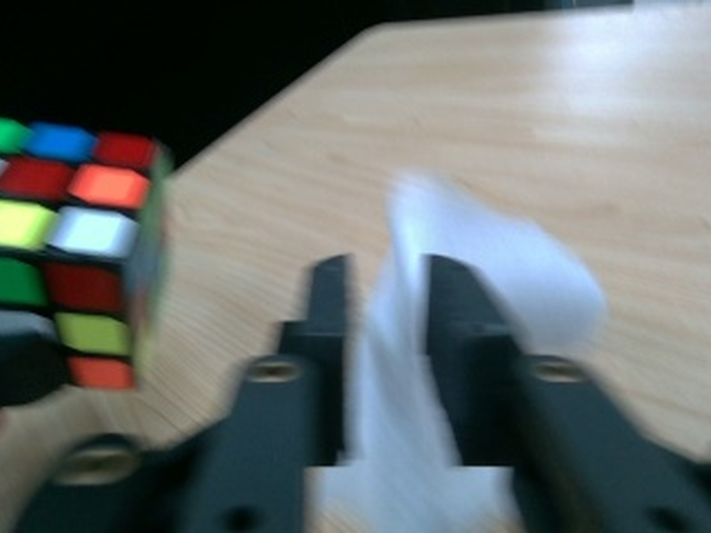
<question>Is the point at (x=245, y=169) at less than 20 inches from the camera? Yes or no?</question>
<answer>Yes.</answer>
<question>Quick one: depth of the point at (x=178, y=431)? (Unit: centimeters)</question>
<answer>Approximately 23.8 centimeters.</answer>
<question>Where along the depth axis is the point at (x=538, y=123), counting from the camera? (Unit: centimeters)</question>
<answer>Approximately 32.5 centimeters.</answer>
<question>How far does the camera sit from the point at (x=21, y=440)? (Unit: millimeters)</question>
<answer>Approximately 272 millimeters.</answer>
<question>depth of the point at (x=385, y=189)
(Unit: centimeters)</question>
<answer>Approximately 33.0 centimeters.</answer>
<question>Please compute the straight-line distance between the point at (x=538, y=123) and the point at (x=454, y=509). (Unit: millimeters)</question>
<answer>Approximately 255 millimeters.</answer>
